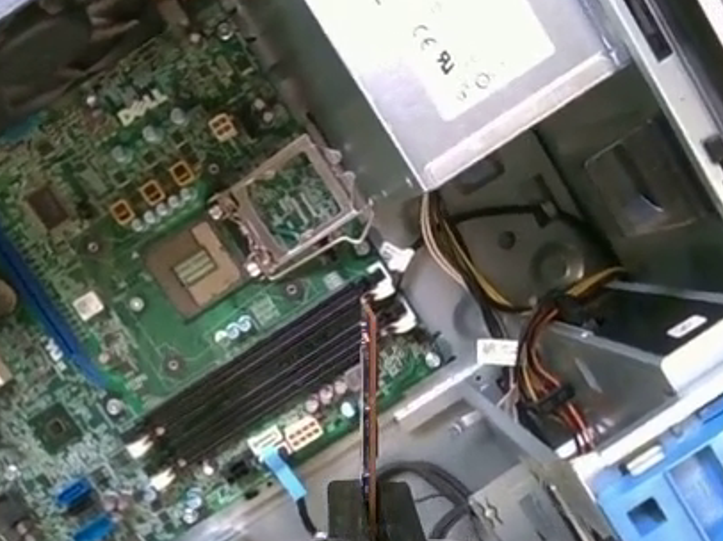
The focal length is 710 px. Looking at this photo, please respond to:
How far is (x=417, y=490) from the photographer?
0.397m

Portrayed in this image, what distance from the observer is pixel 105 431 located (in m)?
0.366

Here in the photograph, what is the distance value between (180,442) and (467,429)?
0.160 metres

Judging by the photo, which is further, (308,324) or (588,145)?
(308,324)

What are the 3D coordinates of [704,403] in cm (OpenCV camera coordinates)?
(11.5, 4.5, 24.0)

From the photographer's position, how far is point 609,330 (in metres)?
0.299

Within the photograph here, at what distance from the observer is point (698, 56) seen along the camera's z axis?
0.230m

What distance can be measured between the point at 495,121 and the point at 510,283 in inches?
6.85

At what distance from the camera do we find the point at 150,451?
0.357 m

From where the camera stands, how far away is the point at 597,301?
1.119ft

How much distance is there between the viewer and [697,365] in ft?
0.809

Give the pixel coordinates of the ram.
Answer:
(367, 394)

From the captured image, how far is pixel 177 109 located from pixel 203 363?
13.2 cm

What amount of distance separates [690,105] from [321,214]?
0.623ft

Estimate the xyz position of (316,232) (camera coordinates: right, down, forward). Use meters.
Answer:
(-0.023, -0.019, 0.356)

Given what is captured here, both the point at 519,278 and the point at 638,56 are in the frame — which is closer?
the point at 638,56

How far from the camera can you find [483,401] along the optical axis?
1.123 feet

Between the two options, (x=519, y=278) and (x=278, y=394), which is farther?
(x=519, y=278)
